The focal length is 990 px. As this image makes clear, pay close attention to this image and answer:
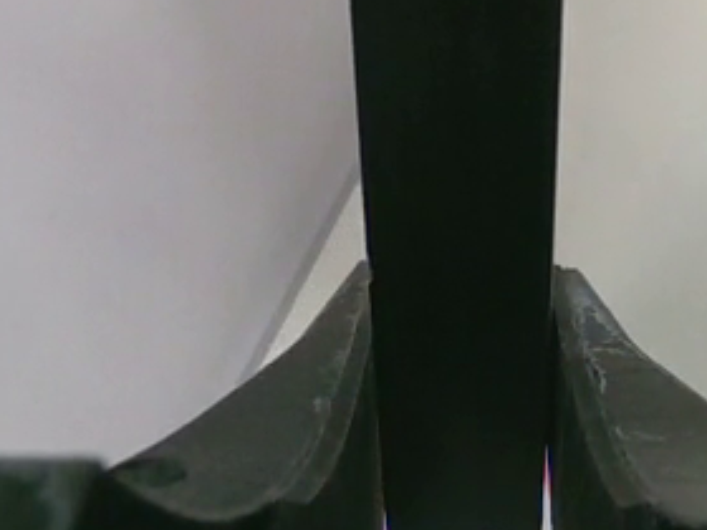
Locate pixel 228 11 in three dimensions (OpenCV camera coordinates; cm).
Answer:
(-7.4, -15.2, 59.1)

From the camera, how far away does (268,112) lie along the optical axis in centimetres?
64.0

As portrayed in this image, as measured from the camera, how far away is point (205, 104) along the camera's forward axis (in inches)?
24.12

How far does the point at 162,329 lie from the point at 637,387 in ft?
1.973

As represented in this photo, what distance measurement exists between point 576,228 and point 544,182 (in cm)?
48.1

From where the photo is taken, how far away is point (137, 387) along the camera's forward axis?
2.267 feet

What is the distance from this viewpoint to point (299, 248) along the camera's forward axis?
708mm

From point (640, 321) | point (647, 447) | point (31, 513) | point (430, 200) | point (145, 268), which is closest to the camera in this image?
point (31, 513)

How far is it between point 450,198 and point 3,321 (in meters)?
0.550

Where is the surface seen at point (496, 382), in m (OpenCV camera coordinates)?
(0.018, 0.014, 0.123)

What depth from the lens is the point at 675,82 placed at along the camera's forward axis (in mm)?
541

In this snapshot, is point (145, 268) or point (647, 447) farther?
point (145, 268)

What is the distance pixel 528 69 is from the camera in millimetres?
97

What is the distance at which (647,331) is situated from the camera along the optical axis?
0.526 metres

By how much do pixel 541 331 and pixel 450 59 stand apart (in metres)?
0.038

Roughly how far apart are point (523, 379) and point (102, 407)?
1.953ft

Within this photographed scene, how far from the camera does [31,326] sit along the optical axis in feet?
2.047

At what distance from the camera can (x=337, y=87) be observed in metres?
0.659

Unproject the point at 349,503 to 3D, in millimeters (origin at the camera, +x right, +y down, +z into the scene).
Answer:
(0, 21, 91)

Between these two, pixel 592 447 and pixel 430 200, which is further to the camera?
pixel 430 200

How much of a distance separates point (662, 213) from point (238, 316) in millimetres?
311

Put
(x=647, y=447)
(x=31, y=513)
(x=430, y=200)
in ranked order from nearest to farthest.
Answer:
(x=31, y=513) → (x=647, y=447) → (x=430, y=200)

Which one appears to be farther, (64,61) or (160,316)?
(160,316)
